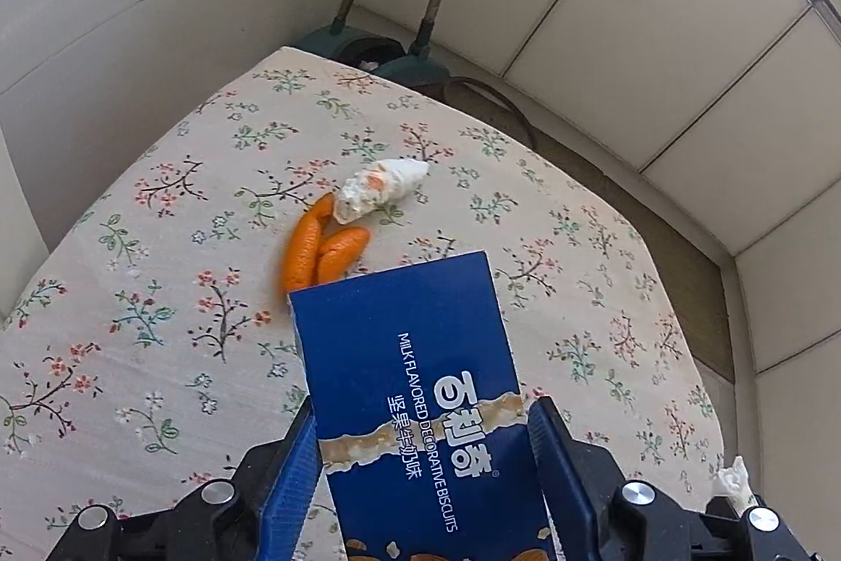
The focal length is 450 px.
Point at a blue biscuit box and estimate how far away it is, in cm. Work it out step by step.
Location: (421, 420)
Edges: (324, 459), (525, 416)
Size in the image = √((525 − 324)² + (459 − 416)²) = 206 px
True size ≈ 5.1 cm
Depth = focal length × true size ÷ size in the image = 450 × 5.1 ÷ 206 = 11.1 cm
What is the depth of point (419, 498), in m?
0.099
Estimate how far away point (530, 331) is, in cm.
33.9
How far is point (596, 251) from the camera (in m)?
0.419
